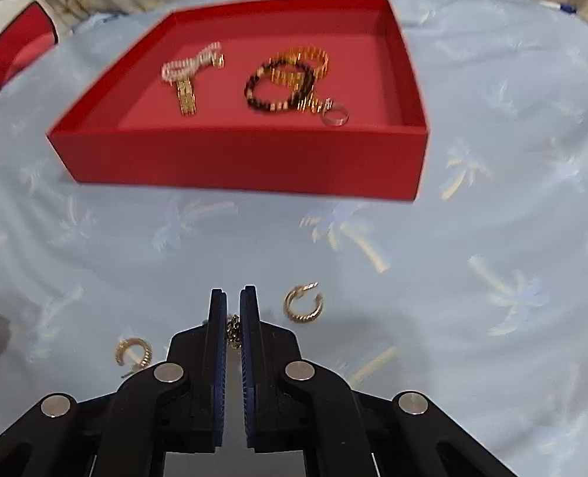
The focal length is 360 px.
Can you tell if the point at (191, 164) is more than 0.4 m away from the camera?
no
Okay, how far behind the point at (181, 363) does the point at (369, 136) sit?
around 0.084 m
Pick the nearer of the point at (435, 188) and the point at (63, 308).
the point at (63, 308)
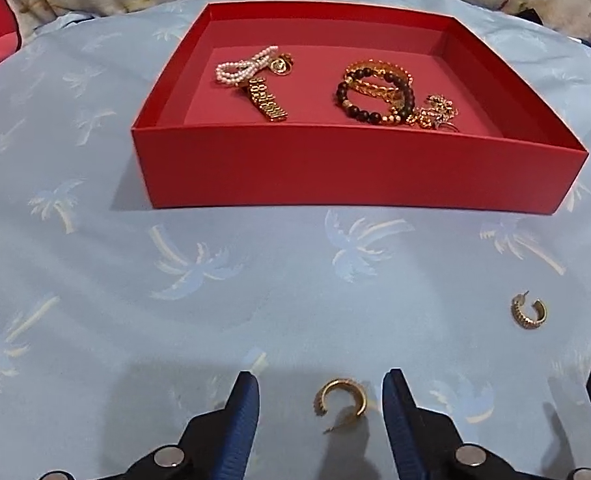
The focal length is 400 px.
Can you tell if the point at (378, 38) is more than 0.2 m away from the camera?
yes
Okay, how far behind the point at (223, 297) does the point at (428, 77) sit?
around 0.161 m
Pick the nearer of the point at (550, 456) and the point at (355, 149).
the point at (550, 456)
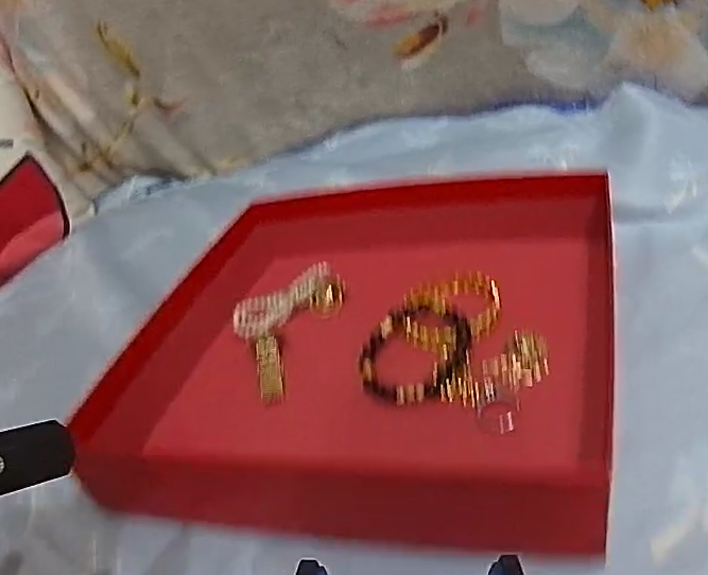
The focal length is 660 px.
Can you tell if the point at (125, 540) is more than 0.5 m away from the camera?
no
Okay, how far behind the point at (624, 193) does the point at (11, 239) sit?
around 0.180 m
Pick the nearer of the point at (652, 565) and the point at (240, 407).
the point at (652, 565)
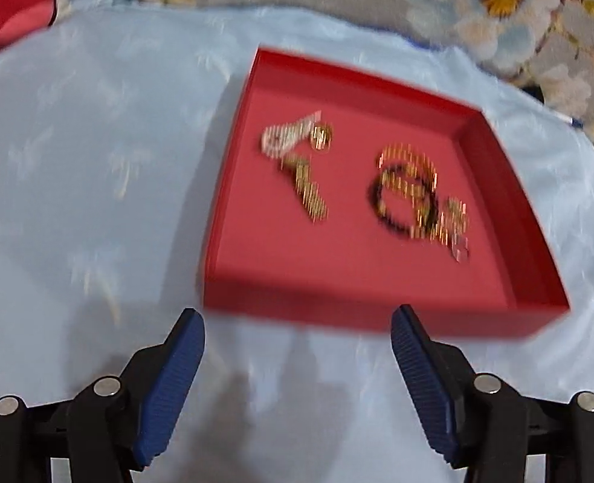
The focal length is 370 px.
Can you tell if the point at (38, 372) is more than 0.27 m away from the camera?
no
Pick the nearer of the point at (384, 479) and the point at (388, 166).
the point at (384, 479)
